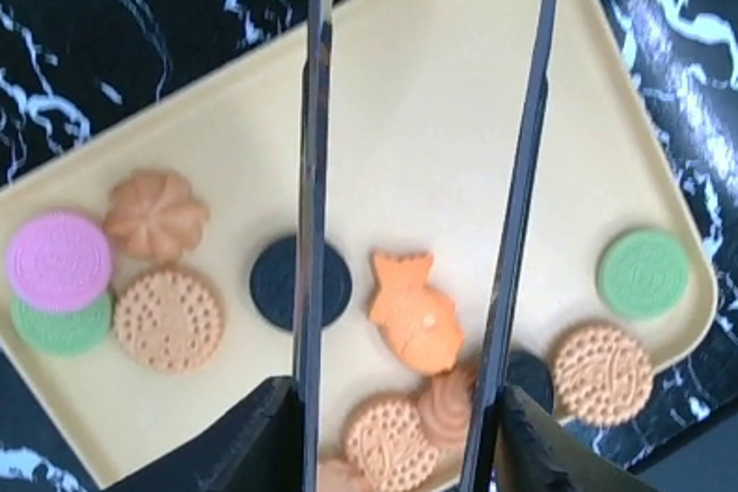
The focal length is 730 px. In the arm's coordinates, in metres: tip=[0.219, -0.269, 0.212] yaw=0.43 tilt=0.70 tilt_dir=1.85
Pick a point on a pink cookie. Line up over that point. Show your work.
Pink cookie: at (58, 258)
Spot straight below the gripper: (349, 274)
Error right in the image ≈ -0.126 m
Error up in the image ≈ 0.007 m
Image right, in the arm's axes = (cos(yaw), sin(yaw)) = (cos(0.43), sin(0.43)) = (0.909, 0.417)
Image up, in the arm's axes = (-sin(yaw), cos(yaw)) = (-0.417, 0.909)
Move = error right * image right + error up * image up = -0.126 * (0.909, 0.417) + 0.007 * (-0.417, 0.909) = (-0.117, -0.046) m
Goal = tip + move = (0.219, -0.269) + (-0.117, -0.046) = (0.102, -0.315) m
Distance to move = sqrt((-0.117)^2 + (-0.046)^2) = 0.126 m
Lined up already (within 0.02 m)? 0.126 >= 0.02, so no
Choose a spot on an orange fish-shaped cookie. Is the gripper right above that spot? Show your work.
Orange fish-shaped cookie: at (414, 315)
Spot straight below the gripper: (349, 274)
Error right in the image ≈ 0.030 m
Error up in the image ≈ -0.019 m
Image right, in the arm's axes = (cos(yaw), sin(yaw)) = (cos(0.43), sin(0.43)) = (0.909, 0.417)
Image up, in the arm's axes = (-sin(yaw), cos(yaw)) = (-0.417, 0.909)
Move = error right * image right + error up * image up = 0.030 * (0.909, 0.417) + (-0.019) * (-0.417, 0.909) = (0.035, -0.005) m
Goal = tip + move = (0.219, -0.269) + (0.035, -0.005) = (0.254, -0.274) m
Distance to move = sqrt(0.035^2 + (-0.005)^2) = 0.035 m
Lined up (within 0.02 m)? 0.035 >= 0.02, so no
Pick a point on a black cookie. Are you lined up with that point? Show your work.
Black cookie: at (274, 273)
Spot straight below the gripper: (349, 274)
Error right in the image ≈ -0.034 m
Error up in the image ≈ 0.000 m
Image right, in the arm's axes = (cos(yaw), sin(yaw)) = (cos(0.43), sin(0.43)) = (0.909, 0.417)
Image up, in the arm's axes = (-sin(yaw), cos(yaw)) = (-0.417, 0.909)
Move = error right * image right + error up * image up = -0.034 * (0.909, 0.417) + 0.000 * (-0.417, 0.909) = (-0.031, -0.014) m
Goal = tip + move = (0.219, -0.269) + (-0.031, -0.014) = (0.188, -0.283) m
Distance to move = sqrt((-0.031)^2 + (-0.014)^2) = 0.034 m
Lined up (within 0.02 m)? 0.034 >= 0.02, so no
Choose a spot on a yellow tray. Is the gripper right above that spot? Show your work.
Yellow tray: at (435, 43)
Spot straight below the gripper: (349, 274)
Error right in the image ≈ 0.038 m
Error up in the image ≈ 0.105 m
Image right, in the arm's axes = (cos(yaw), sin(yaw)) = (cos(0.43), sin(0.43)) = (0.909, 0.417)
Image up, in the arm's axes = (-sin(yaw), cos(yaw)) = (-0.417, 0.909)
Move = error right * image right + error up * image up = 0.038 * (0.909, 0.417) + 0.105 * (-0.417, 0.909) = (-0.009, 0.111) m
Goal = tip + move = (0.219, -0.269) + (-0.009, 0.111) = (0.210, -0.158) m
Distance to move = sqrt((-0.009)^2 + 0.111^2) = 0.111 m
Lined up (within 0.02 m)? 0.111 >= 0.02, so no
